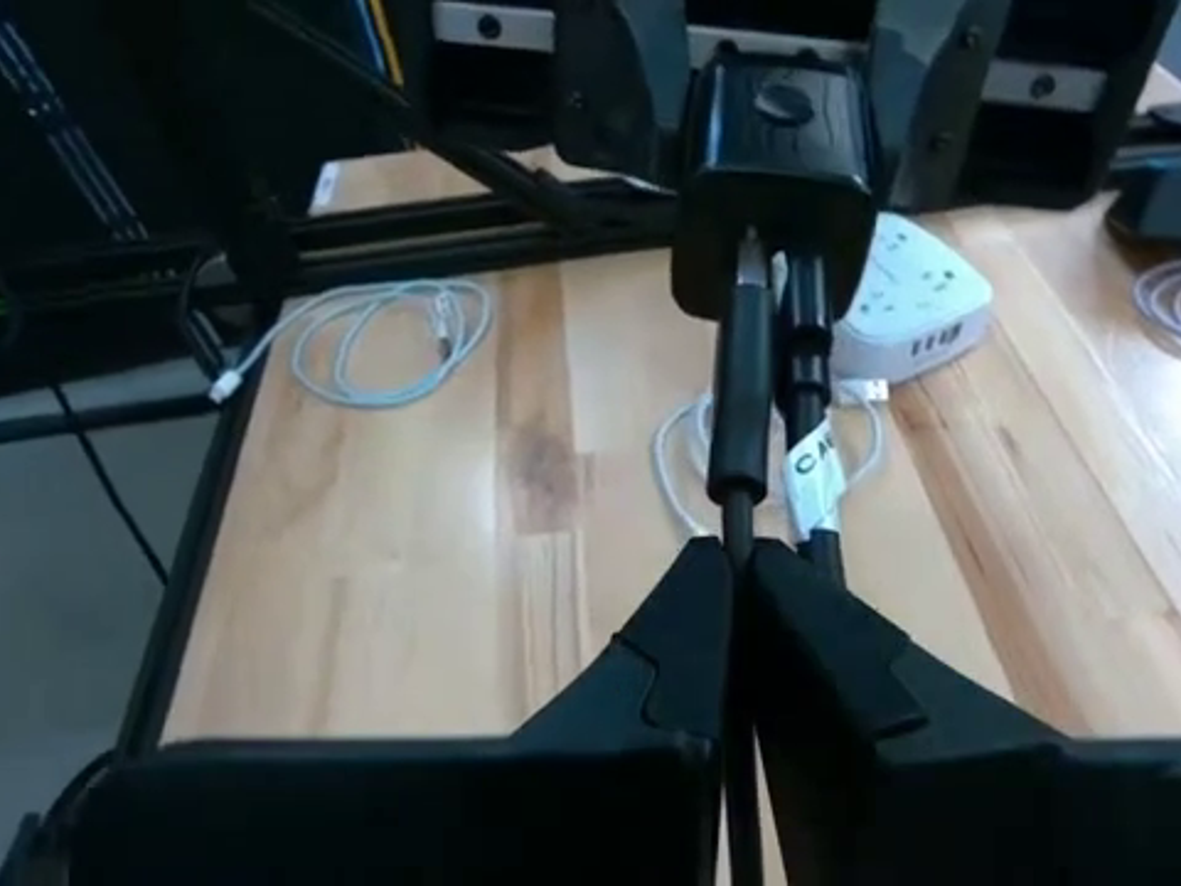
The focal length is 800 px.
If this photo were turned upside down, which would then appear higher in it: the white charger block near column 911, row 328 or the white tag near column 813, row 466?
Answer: the white tag
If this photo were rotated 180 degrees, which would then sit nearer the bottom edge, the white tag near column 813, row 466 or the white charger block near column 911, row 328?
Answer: the white charger block
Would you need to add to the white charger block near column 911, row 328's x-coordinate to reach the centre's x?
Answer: no
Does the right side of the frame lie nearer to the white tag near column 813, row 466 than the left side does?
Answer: yes
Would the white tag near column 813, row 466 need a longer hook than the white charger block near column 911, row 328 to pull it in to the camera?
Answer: no
